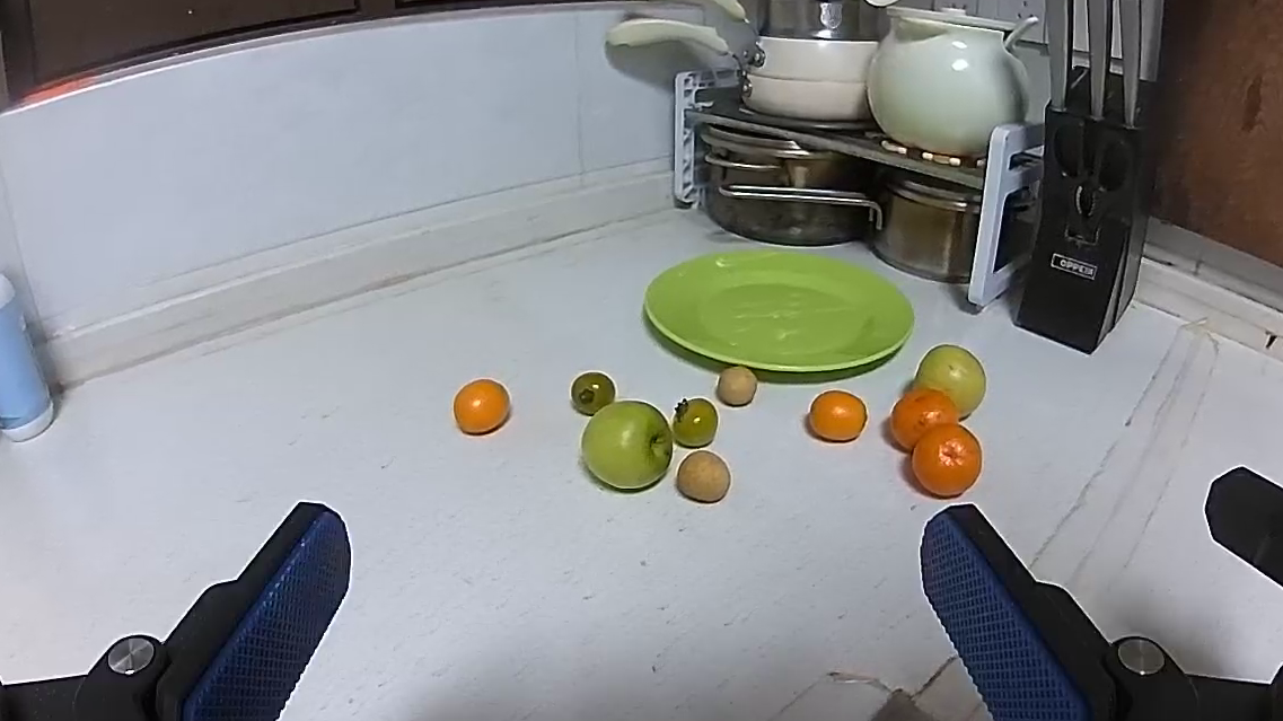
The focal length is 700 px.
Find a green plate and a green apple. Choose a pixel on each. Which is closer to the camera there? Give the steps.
Green plate: at (758, 306), depth ≈ 58.8 cm
Green apple: at (627, 443), depth ≈ 36.5 cm
Depths: 36.5 < 58.8
Closer to the camera: green apple
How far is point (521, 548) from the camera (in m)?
0.34
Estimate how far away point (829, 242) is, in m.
0.73
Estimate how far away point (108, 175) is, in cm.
46.0
